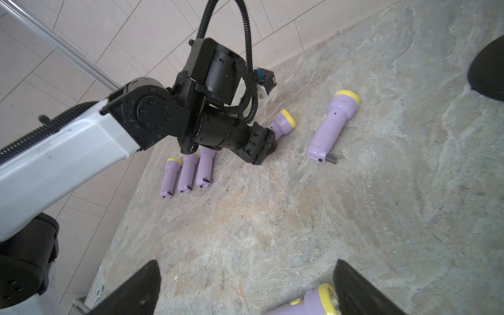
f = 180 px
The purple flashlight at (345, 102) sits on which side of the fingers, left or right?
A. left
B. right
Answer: B.
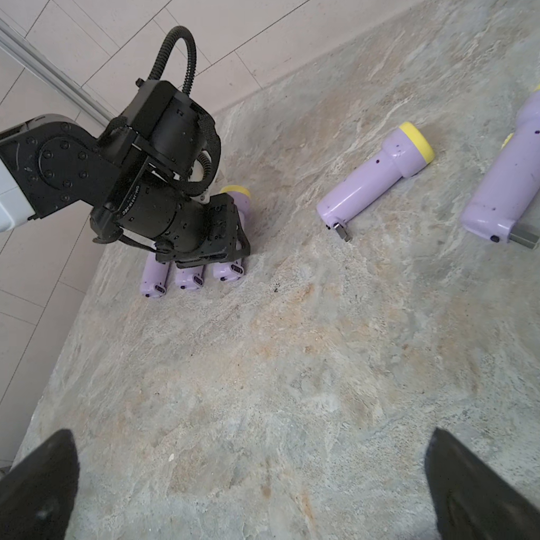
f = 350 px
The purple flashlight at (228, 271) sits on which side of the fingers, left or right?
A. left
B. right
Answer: A.
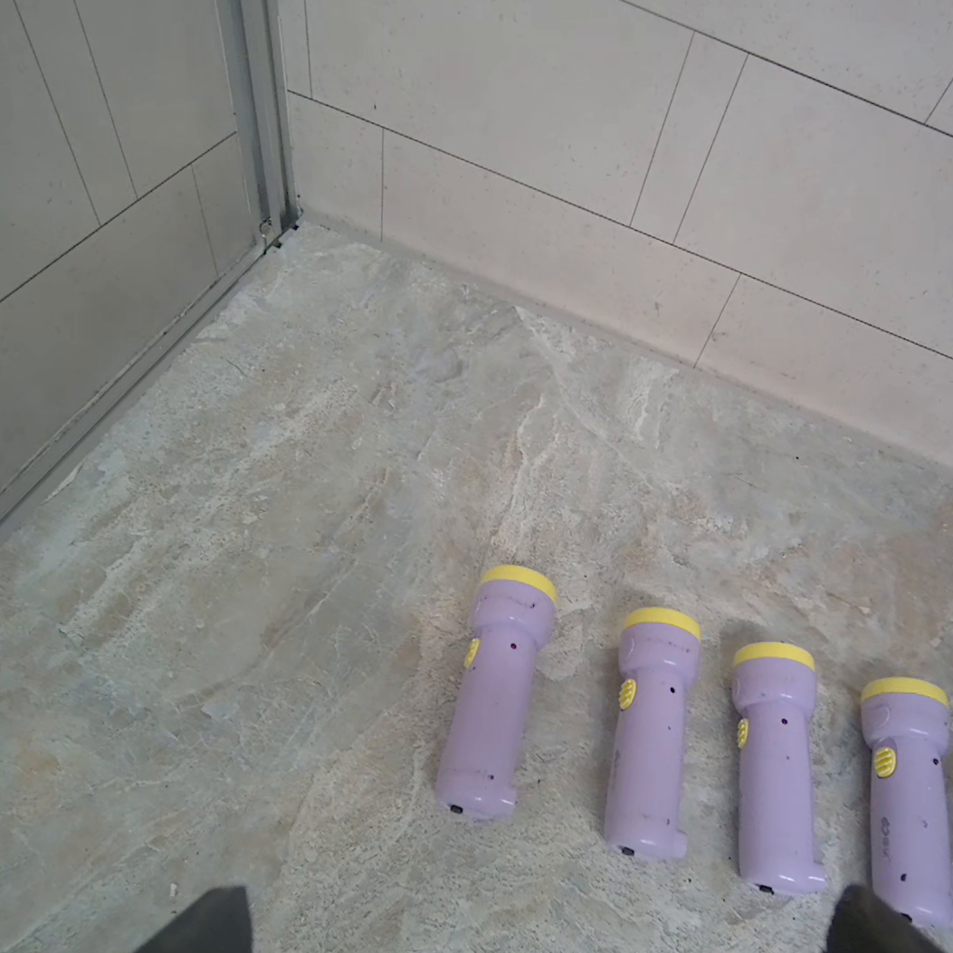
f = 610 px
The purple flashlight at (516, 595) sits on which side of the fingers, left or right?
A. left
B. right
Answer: A.
